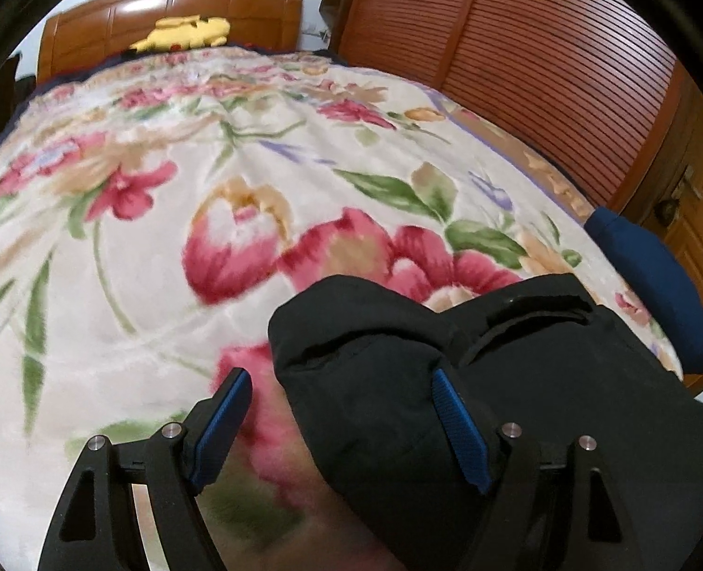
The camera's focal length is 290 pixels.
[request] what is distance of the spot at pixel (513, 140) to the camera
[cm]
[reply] Depth: 45.5 cm.
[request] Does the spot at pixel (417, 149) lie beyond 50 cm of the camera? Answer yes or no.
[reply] No
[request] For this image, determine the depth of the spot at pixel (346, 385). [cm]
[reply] I'd estimate 10.2 cm.
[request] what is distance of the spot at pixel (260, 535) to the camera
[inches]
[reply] The spot at pixel (260, 535) sits about 2.9 in away.
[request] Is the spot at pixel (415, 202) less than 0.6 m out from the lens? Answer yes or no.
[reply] Yes
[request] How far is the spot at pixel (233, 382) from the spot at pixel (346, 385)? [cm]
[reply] roughly 4.2 cm
